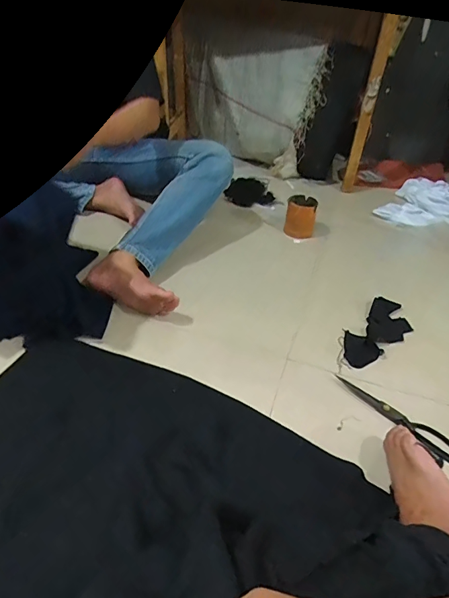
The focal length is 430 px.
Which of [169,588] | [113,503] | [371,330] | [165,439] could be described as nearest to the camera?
[169,588]

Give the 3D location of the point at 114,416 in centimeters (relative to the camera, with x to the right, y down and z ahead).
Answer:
(-17.8, 19.0, 69.0)

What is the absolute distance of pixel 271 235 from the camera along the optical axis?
1156mm

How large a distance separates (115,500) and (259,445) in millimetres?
220

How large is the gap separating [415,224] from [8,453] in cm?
112.9

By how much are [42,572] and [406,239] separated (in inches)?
44.55

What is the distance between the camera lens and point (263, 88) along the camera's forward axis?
51.98 inches

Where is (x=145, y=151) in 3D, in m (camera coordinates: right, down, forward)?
(-0.206, -0.384, 1.111)

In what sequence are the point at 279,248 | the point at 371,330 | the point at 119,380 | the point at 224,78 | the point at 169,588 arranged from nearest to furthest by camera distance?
1. the point at 169,588
2. the point at 119,380
3. the point at 371,330
4. the point at 279,248
5. the point at 224,78

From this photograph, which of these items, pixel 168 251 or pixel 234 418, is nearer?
pixel 234 418

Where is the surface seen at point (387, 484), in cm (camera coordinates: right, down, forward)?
(23.8, 27.2, 62.3)

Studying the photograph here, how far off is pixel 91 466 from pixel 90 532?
102mm

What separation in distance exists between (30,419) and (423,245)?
3.509 ft

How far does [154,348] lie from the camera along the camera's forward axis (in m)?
0.822

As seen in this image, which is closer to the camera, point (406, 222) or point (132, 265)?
point (132, 265)

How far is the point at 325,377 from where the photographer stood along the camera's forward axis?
0.784 meters

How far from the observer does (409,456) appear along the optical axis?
0.586 metres

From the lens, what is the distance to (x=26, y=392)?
0.711 metres

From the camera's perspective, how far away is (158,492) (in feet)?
1.926

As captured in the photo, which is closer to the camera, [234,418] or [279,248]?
[234,418]

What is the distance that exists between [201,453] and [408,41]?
144.9 cm

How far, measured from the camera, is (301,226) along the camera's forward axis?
1109 mm

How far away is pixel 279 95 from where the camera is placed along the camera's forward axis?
4.253 feet
